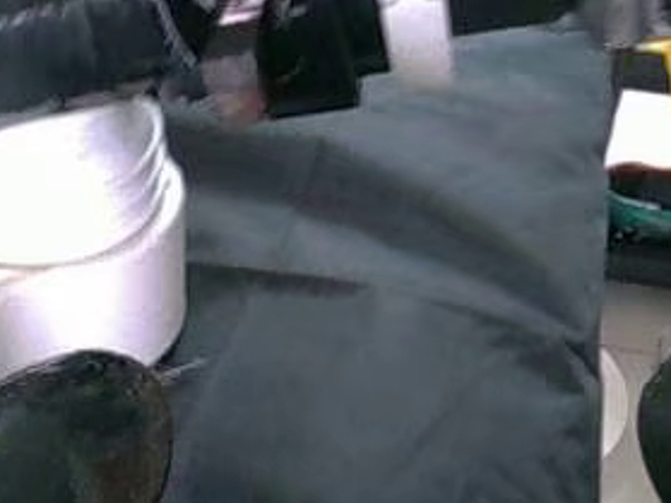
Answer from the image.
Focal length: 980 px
What distance separates point (x=99, y=448) from the camera (cm)? No need to be exact. Answer: 8 centimetres.
What depth does the camera see point (x=109, y=453) at (cm)? No need to be exact. Answer: 8 centimetres.
For this image, determine the depth of point (x=248, y=444). In cm, please. No need to be exact. Answer: 20 centimetres.
What depth does the camera see point (x=479, y=367) at (cm)? No need to be exact. Answer: 23 centimetres.
How far back from the lens is point (x=417, y=63) (cm)? No need to be exact. Answer: 16 centimetres.
How far apart are point (x=109, y=453) and point (x=417, y=63) in real space, point to point (cm)? No need to be exact. Answer: 10 centimetres.
